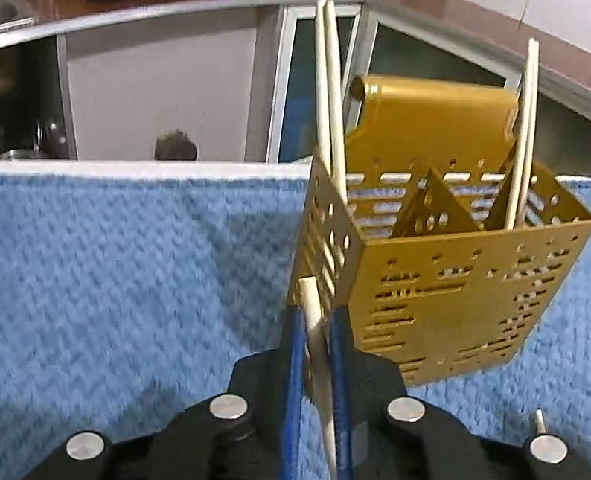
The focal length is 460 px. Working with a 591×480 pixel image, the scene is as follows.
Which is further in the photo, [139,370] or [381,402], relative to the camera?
[139,370]

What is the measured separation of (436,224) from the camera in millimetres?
265

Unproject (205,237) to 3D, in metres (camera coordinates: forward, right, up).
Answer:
(0.360, -0.072, 0.001)

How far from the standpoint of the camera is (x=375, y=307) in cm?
21.1

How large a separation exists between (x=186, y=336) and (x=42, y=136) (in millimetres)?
1144

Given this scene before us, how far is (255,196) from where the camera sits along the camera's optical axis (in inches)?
16.10

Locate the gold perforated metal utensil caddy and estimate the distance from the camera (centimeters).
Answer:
[454, 298], 22.3 centimeters

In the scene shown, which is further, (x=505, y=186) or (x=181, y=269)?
(x=181, y=269)

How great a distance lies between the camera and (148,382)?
0.846ft

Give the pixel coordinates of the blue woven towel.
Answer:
(17, 314)

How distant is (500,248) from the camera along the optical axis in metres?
0.21

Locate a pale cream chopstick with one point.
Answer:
(319, 366)

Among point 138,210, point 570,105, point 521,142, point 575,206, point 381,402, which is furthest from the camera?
point 570,105

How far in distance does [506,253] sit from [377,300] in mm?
69

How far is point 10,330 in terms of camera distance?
0.859ft

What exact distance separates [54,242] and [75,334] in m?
0.10

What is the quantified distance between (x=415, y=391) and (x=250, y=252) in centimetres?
16.1

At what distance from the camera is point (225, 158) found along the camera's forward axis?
141.3cm

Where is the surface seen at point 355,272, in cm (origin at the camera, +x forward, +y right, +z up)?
(19.3, 2.5, -1.4)

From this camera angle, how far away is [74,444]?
0.07m
